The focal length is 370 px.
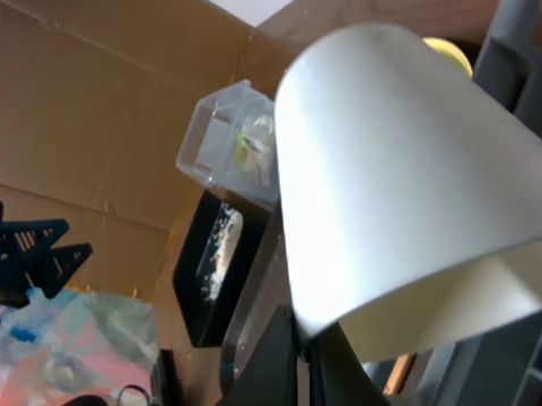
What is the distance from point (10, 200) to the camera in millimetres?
883

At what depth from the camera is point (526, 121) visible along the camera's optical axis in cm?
13.8

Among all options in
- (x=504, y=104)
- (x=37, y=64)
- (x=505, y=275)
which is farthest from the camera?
(x=37, y=64)

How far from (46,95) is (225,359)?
0.75 m

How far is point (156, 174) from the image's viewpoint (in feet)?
3.23

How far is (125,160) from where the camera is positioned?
0.95 metres

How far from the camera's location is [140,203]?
0.99m

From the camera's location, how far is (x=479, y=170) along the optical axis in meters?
0.07

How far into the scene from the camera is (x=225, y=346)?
0.46m

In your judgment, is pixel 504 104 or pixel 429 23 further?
pixel 429 23

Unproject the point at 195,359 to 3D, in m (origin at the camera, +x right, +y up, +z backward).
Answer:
(-0.117, -0.246, -0.586)

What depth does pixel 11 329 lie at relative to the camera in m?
0.96

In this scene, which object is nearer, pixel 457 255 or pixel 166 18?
pixel 457 255

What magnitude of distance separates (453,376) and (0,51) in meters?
1.02

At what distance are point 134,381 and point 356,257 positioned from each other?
3.974ft

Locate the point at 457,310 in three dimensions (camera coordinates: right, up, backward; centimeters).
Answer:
(6.6, -3.8, -12.5)

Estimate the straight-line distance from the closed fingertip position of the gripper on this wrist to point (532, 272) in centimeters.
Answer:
7.6

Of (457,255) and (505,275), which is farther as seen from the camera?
(505,275)

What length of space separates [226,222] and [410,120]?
1.869ft

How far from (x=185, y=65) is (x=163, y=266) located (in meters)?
0.54

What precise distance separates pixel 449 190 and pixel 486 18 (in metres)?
0.27

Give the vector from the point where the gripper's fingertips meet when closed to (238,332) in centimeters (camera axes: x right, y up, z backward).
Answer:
(-4.5, -12.6, -36.5)

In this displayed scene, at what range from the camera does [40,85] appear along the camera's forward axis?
0.85m

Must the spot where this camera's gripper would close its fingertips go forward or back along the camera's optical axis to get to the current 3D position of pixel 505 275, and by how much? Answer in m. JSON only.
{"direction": "forward", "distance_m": 0.020}

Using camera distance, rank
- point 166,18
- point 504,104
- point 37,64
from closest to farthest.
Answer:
point 504,104 → point 37,64 → point 166,18

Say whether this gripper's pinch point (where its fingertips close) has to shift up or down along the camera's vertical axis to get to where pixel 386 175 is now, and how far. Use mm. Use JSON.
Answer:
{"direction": "up", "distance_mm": 40}

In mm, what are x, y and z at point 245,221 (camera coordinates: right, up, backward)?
(-31, -24, -473)
